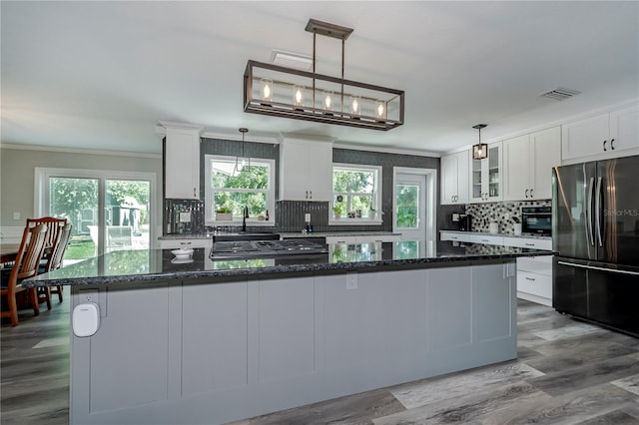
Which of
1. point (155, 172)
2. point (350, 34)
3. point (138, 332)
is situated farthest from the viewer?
point (155, 172)

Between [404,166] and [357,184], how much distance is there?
95 centimetres

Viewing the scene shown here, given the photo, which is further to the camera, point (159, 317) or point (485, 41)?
point (485, 41)

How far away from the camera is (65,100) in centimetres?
340

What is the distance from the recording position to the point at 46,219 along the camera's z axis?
12.9 feet

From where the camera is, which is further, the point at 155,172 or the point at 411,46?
the point at 155,172

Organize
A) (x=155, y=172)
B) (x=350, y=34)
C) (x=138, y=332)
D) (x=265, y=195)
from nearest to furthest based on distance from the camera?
(x=138, y=332), (x=350, y=34), (x=265, y=195), (x=155, y=172)

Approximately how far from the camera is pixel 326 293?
2.07m

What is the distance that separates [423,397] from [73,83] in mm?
3766

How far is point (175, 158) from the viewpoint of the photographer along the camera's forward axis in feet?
14.2

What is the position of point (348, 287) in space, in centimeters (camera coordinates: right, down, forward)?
(19, 48, 212)

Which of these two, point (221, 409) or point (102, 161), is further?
point (102, 161)

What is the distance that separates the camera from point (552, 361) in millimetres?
2582

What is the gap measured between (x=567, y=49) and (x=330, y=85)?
1776 mm

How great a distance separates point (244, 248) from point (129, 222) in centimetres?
494

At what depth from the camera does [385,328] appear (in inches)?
86.7

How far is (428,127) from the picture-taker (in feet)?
14.4

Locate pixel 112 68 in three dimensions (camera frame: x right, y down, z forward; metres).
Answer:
(-1.66, -1.15, 2.67)

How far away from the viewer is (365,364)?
215 cm

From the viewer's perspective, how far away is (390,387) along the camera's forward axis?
219 centimetres

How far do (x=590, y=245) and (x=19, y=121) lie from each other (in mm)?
6674

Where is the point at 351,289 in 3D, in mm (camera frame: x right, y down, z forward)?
(207, 493, 2127)

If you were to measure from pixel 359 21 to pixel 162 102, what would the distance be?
7.68 ft
